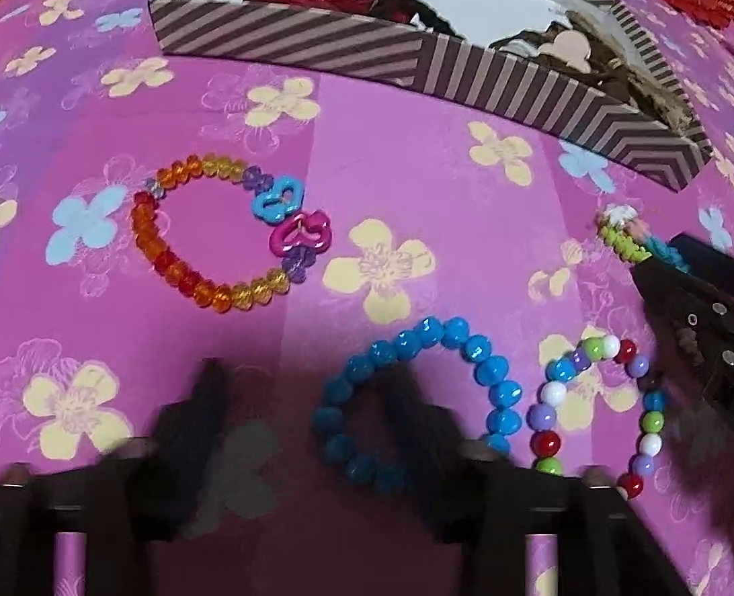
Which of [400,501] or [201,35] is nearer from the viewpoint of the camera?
[400,501]

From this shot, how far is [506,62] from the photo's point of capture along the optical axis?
0.524ft

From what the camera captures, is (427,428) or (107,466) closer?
(107,466)

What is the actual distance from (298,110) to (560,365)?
0.505 ft

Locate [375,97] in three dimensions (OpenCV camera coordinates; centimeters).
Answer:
(0.6, -9.7, 18.6)

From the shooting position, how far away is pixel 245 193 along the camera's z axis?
153 mm

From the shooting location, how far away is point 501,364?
13.2 cm

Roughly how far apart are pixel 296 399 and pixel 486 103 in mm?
165

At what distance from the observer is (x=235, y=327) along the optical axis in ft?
0.428

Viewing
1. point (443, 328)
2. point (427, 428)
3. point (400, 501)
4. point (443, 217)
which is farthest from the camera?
point (443, 217)

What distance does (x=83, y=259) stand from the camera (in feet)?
0.430

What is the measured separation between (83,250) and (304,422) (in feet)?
0.351

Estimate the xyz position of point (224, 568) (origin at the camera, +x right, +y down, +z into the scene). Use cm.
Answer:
(-3.8, 8.2, 9.9)

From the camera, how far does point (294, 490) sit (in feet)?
0.369

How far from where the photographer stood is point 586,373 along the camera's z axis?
5.57 inches

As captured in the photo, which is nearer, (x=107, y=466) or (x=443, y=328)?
(x=107, y=466)

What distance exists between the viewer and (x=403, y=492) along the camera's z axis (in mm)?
117

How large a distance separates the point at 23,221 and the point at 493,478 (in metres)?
0.197

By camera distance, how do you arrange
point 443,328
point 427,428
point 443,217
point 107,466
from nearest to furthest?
point 107,466
point 427,428
point 443,328
point 443,217

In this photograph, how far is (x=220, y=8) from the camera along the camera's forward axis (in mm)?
156

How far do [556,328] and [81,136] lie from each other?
229 millimetres

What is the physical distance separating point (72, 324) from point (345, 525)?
115 millimetres

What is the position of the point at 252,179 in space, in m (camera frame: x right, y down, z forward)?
(-0.043, -0.046, 0.150)
